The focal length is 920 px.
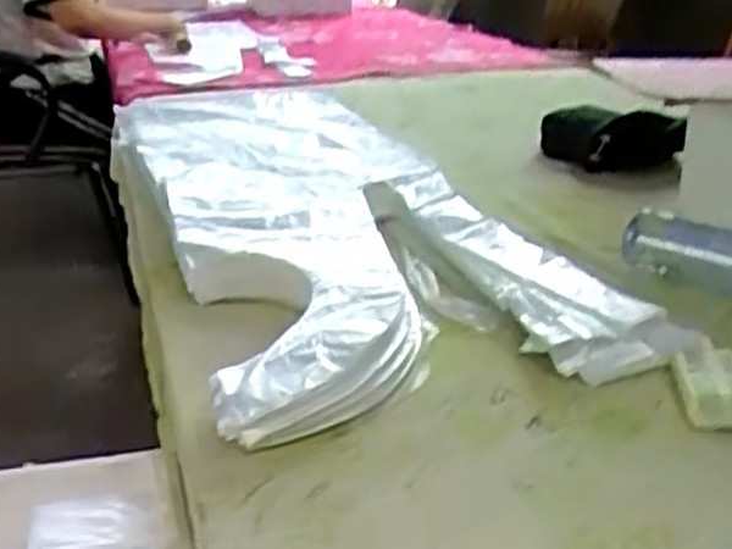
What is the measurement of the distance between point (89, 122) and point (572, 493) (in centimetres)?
175.2

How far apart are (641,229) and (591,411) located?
30.9 centimetres

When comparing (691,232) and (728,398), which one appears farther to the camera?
(691,232)

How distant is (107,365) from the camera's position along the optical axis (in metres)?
2.43

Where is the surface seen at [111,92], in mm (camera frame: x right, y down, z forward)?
(-542, -388, 1964)

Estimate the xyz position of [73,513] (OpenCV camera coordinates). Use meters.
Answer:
(-0.208, 0.170, 0.658)

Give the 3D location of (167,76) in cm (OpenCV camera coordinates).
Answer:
(-38.9, -38.9, 180.8)

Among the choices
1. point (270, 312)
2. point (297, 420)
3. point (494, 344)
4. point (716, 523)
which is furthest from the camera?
point (270, 312)

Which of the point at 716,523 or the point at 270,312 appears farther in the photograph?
the point at 270,312

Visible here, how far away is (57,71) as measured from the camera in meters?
2.18

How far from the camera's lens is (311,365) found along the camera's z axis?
0.65 metres

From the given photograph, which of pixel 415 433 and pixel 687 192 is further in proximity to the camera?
pixel 687 192

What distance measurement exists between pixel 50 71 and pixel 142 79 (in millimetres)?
520

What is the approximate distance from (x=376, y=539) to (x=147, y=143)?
2.893 ft

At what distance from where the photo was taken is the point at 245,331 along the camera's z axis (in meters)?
0.88

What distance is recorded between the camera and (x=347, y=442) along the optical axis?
62.5 cm

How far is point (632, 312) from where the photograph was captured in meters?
0.72

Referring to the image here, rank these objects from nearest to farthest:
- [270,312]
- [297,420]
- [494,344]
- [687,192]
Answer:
1. [297,420]
2. [494,344]
3. [270,312]
4. [687,192]

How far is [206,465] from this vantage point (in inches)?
23.69

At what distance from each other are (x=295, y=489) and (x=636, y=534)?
206 millimetres

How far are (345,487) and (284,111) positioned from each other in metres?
0.87

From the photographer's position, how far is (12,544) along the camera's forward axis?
2.172 ft

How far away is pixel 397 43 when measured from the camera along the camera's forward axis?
2220 mm
